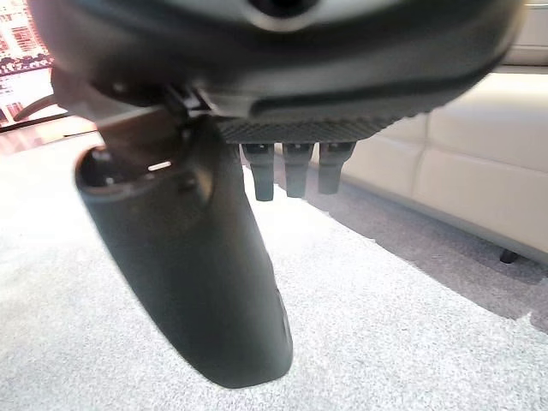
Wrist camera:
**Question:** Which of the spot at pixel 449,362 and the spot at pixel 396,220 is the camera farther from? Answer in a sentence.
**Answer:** Between the spot at pixel 449,362 and the spot at pixel 396,220, the one lying at greater depth is the spot at pixel 396,220.

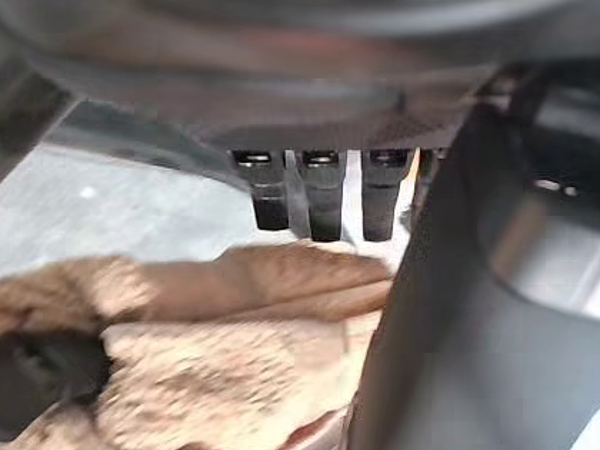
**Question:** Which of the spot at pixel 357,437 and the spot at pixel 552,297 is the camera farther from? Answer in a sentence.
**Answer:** Between the spot at pixel 357,437 and the spot at pixel 552,297, the one lying at greater depth is the spot at pixel 357,437.

